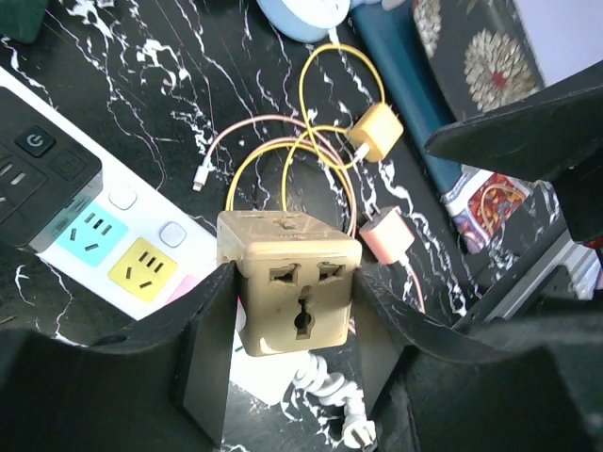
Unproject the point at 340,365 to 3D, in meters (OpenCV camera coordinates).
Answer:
(0.036, 0.131, 0.353)

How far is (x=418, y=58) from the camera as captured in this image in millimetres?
444

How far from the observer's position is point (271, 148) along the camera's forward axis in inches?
13.09

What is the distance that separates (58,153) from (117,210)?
6.8 cm

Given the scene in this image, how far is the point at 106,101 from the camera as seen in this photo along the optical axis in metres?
0.277

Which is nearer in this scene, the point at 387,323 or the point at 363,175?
the point at 387,323

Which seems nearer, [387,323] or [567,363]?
[567,363]

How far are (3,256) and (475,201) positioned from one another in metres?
0.477

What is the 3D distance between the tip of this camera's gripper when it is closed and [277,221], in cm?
2.9

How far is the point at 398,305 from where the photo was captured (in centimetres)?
10.4

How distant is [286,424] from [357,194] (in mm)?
228

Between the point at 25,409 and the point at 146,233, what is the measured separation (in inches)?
9.25

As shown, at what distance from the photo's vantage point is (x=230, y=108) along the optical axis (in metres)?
0.325

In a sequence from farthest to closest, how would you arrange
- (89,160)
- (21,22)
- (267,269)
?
(21,22) > (89,160) > (267,269)

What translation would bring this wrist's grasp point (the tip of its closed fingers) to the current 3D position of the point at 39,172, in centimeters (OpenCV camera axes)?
(-12.7, -4.7, 2.8)

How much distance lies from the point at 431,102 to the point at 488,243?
198mm

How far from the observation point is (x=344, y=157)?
1.248 feet

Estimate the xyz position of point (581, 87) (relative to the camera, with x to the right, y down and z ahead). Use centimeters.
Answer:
(11.4, -5.8, 14.8)

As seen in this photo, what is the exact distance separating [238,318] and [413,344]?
8.0 cm

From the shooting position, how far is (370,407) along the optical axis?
0.104m

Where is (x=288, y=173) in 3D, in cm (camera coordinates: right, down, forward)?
(-1.3, -5.3, 34.7)

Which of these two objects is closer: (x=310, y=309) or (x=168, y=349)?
(x=168, y=349)

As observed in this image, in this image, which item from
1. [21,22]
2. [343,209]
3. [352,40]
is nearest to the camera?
[21,22]

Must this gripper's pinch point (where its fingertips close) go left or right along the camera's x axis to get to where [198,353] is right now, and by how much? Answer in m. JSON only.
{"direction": "left", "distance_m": 0.021}

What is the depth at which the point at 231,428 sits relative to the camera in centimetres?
29.7

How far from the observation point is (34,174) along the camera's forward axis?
17.7cm

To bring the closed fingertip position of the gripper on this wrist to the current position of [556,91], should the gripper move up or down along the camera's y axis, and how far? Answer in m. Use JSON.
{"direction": "up", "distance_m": 0.077}
